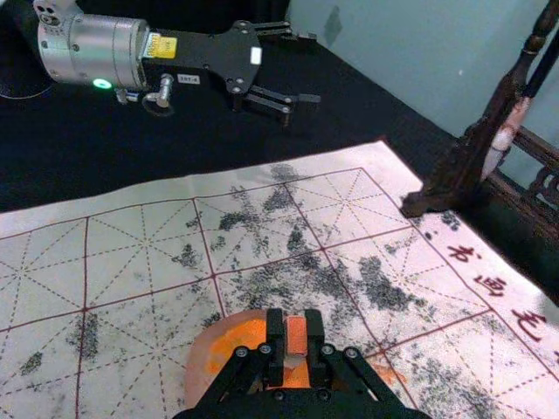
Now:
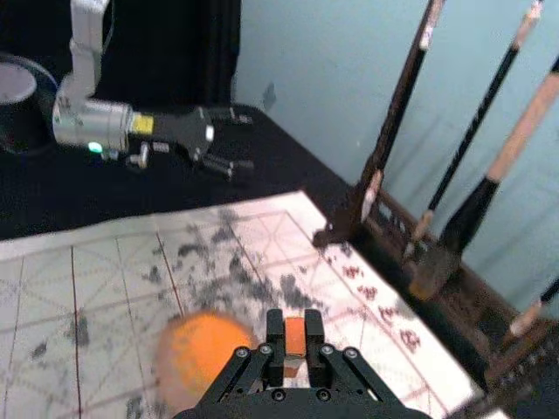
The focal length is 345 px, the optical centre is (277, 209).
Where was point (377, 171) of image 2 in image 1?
[522, 99]
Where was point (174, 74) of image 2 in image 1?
[218, 11]
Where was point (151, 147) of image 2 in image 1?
[175, 81]
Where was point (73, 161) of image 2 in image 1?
[99, 114]
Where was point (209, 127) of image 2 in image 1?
[254, 48]
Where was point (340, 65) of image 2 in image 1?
out of view
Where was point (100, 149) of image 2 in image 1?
[109, 87]
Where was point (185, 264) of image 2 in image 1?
[228, 242]
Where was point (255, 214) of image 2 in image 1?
[321, 172]
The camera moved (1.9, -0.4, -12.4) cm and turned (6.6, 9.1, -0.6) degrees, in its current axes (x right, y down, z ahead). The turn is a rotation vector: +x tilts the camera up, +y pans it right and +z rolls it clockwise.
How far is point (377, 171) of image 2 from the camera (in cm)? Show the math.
In image 1: (522, 99)
Lens distortion: small
With the camera's turn undone = (522, 99) rotated by (-6.6, -9.1, 0.6) degrees = (443, 151)
Parallax in x = 443 - 377 = 66 px
Pixels from centre = 443 - 277 = 166 px
Depth = (focal length × move right - pixels from centre × move ahead) / parallax = (345 × 1.9 - 166 × (-12.4)) / 66 = (655.5 - (-2058.4)) / 66 = 2713.9 / 66 = 41.1 cm
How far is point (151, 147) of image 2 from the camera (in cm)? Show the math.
In image 1: (175, 81)
Lens distortion: small
With the camera's turn undone = (175, 81) rotated by (-6.6, -9.1, 0.6) degrees = (118, 117)
Parallax in x = 118 - 151 = -33 px
Pixels from centre = 118 - 277 = -159 px
Depth = (focal length × move right - pixels from centre × move ahead) / parallax = (345 × 1.9 - (-159) × (-12.4)) / (-33) = (655.5 - 1971.6) / (-33) = -1316.1 / (-33) = 39.9 cm
